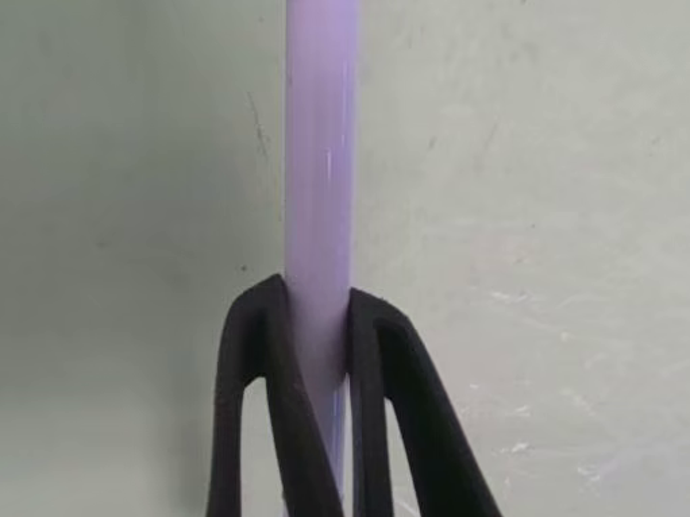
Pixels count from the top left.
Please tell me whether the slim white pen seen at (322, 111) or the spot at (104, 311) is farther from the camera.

The spot at (104, 311)

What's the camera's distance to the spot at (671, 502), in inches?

7.8 in

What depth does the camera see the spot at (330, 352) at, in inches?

5.5 in

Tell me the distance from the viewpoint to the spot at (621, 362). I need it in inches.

7.6 in

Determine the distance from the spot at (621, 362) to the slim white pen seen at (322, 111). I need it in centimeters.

9.9 cm

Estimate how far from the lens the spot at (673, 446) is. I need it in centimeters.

19.8 cm

